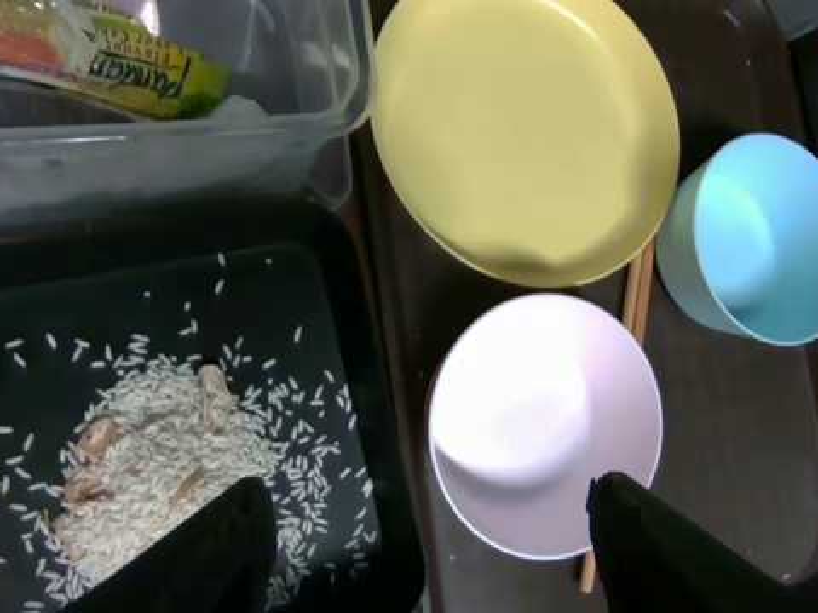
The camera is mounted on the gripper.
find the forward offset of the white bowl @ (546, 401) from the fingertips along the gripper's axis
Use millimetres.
roughly 179 millimeters
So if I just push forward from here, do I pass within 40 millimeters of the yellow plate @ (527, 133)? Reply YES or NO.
NO
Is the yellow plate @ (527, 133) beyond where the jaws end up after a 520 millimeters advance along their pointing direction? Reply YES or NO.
NO
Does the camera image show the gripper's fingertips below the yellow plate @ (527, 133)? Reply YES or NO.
YES
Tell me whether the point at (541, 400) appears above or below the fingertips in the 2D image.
above
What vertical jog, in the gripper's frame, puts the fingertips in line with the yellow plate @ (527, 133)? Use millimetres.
up: 23 millimeters
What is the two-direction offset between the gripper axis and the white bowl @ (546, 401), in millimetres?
right: 66 millimeters, down: 107 millimeters
